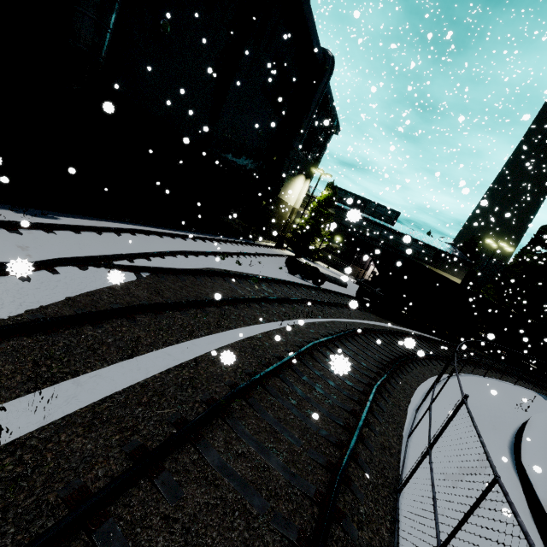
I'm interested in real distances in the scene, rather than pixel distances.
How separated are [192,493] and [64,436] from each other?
65.7 inches

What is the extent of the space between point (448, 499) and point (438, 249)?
32.6 meters

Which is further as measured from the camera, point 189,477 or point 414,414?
point 414,414

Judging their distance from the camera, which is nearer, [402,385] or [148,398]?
[148,398]

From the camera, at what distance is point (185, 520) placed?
9.65 feet

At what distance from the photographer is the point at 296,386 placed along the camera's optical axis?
6.27 m

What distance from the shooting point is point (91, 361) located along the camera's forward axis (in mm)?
4473

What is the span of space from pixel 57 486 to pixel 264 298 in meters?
8.19

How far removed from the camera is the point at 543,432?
1084 cm

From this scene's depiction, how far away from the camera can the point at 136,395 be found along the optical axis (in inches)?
167

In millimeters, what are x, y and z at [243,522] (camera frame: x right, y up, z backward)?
(-352, -2888, -3170)

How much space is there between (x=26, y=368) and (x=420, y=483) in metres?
7.01

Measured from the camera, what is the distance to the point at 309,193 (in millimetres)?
37281

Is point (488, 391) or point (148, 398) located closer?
point (148, 398)

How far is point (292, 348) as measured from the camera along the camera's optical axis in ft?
26.5

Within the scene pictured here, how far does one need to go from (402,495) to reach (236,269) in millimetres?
11046

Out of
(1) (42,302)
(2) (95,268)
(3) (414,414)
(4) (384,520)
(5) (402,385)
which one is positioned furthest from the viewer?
(5) (402,385)

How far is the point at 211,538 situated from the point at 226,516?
0.93 feet

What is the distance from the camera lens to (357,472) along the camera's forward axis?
4.66 meters

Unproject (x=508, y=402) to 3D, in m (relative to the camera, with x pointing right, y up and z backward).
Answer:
(11.49, -6.34, -13.40)

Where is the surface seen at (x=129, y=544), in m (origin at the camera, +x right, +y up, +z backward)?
(-1.35, -2.54, -2.57)

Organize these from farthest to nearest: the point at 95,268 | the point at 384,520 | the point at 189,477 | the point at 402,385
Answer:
the point at 402,385 → the point at 95,268 → the point at 384,520 → the point at 189,477

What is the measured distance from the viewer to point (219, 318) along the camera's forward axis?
788 centimetres
